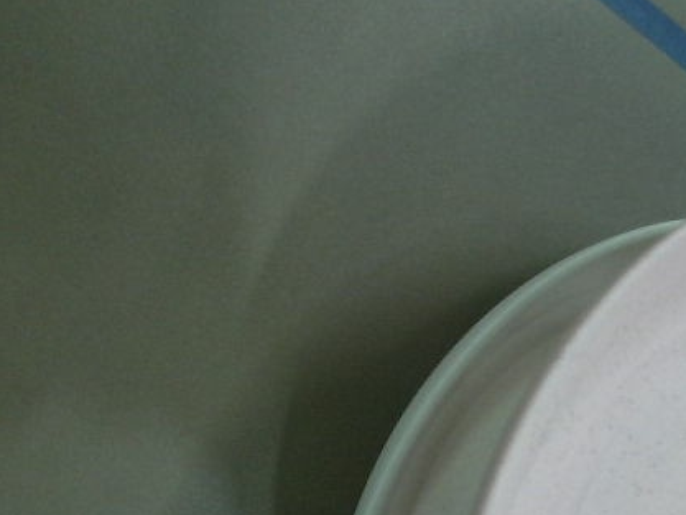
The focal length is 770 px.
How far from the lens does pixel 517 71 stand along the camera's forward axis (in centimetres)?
20.8

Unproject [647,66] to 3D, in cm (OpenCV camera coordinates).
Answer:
(8.9, -5.6, 22.3)

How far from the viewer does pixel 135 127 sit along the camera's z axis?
0.575 ft

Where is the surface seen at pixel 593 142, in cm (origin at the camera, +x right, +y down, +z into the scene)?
(7.2, -3.3, 21.9)

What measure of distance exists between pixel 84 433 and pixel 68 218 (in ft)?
0.159

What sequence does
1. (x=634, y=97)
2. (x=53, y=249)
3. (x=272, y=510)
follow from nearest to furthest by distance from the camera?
(x=53, y=249), (x=272, y=510), (x=634, y=97)

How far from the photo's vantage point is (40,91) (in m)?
0.169

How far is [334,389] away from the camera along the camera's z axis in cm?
19.6

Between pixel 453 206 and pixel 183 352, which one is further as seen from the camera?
pixel 453 206

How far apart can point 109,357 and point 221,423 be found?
3.1 centimetres

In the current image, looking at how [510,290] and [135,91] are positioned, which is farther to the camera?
[510,290]

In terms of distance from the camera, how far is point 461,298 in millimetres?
207

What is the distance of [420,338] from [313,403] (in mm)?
34

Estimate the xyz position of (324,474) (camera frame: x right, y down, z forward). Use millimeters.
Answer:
(-5, 56, 196)

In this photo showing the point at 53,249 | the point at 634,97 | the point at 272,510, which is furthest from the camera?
the point at 634,97

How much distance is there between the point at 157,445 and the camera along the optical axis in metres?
0.181

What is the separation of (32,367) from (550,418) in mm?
115

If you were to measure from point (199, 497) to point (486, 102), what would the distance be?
4.92 inches

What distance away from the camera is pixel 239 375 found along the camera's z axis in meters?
0.187

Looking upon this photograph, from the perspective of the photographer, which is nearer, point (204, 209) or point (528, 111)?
point (204, 209)

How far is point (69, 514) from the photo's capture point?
0.175 metres

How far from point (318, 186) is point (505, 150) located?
55mm

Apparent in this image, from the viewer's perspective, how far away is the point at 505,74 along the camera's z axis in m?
0.207
